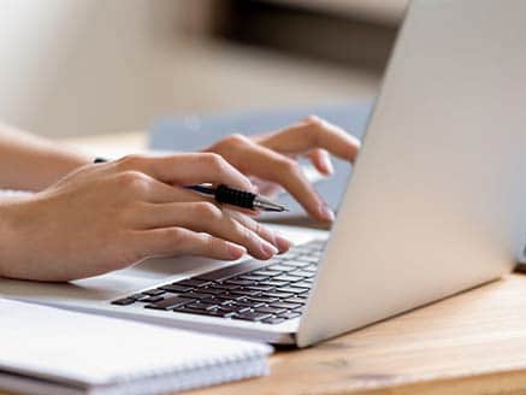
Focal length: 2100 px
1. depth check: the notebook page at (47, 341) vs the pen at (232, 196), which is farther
The pen
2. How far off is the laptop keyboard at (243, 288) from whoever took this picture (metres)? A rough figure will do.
1.12 m
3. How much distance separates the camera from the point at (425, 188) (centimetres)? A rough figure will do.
107 cm
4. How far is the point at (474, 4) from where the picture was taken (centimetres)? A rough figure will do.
105 cm
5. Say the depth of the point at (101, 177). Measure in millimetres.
1146 mm
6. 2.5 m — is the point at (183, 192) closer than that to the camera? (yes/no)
Yes
